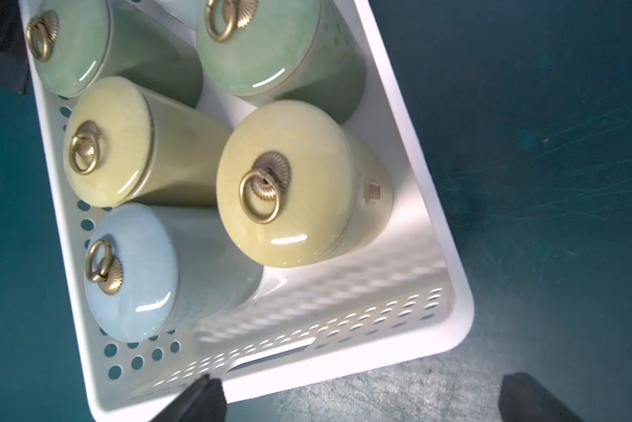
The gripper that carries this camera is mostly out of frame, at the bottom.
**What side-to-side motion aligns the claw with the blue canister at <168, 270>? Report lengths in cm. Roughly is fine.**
11 to the left

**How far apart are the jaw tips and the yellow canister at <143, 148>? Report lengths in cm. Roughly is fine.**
18

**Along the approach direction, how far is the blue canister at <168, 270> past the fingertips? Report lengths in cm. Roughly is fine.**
9

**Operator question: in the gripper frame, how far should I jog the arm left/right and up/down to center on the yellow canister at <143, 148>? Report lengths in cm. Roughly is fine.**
13 to the left, then 4 up

